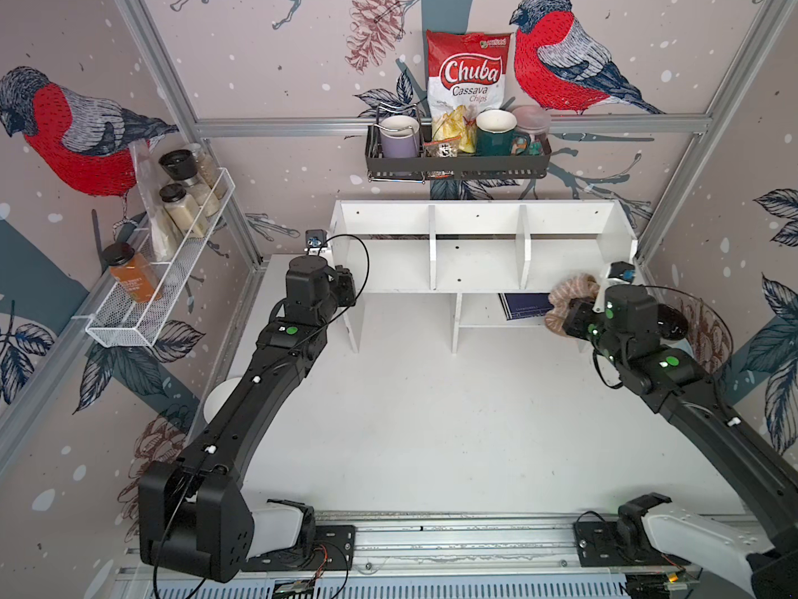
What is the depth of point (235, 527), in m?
0.420
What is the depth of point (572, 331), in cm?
70.0
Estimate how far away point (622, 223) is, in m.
0.798
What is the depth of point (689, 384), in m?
0.518
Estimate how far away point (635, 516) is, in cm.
64.7
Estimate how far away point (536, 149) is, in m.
0.905
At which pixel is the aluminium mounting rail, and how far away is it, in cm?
(425, 546), 75.9 cm
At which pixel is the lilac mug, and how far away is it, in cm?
(399, 134), 81.6 cm
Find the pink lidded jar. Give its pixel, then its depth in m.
(534, 122), 0.857 m
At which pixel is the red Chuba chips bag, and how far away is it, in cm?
(472, 75), 80.5 cm
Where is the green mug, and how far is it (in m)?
(496, 134), 0.811 m
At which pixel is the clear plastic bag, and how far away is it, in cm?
(162, 246), 71.4 cm
